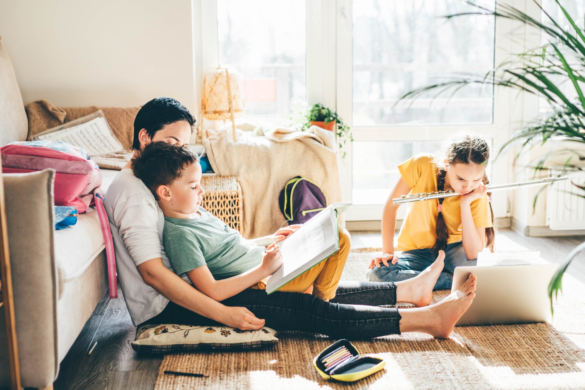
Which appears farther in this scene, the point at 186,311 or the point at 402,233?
the point at 402,233

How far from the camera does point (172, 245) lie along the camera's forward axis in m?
1.39

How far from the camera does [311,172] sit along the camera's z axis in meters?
2.56

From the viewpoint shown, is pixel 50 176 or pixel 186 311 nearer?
pixel 50 176

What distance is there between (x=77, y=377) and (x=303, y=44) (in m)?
2.27

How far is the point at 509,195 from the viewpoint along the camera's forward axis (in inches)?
122

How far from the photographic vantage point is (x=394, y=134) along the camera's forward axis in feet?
9.95

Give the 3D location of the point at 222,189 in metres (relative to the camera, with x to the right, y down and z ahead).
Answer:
(-0.33, -0.02, 2.29)

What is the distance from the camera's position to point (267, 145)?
101 inches

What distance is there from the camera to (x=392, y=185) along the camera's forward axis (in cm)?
310

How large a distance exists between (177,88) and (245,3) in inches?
26.2

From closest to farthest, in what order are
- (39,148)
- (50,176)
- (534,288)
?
1. (50,176)
2. (39,148)
3. (534,288)

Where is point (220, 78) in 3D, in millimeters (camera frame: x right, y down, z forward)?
(-394, -640, 2658)

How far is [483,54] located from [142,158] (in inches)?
93.1

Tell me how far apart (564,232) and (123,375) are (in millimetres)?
2543

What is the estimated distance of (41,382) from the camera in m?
1.10

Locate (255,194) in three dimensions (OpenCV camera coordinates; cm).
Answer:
(-19, 0, 253)

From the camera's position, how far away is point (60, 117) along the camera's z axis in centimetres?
248

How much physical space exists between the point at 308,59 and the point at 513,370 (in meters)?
2.16

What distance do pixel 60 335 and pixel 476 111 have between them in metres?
2.70

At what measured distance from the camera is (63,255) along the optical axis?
115cm

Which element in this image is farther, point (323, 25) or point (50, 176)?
point (323, 25)

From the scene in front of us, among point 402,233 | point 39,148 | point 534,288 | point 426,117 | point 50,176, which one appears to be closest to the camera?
point 50,176
